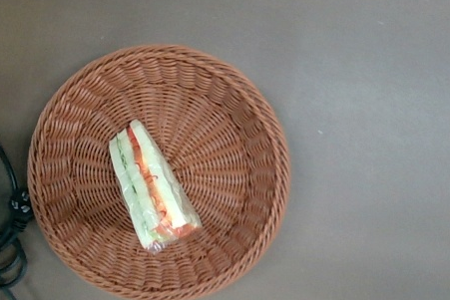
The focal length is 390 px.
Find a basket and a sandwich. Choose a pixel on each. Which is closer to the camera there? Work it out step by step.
Basket: at (240, 121), depth ~ 44.9 cm
Sandwich: at (153, 186), depth ~ 39.0 cm
Compare the depths: 39.0 < 44.9
Answer: sandwich
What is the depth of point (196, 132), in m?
0.456
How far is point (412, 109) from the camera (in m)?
0.466
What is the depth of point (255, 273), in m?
0.509
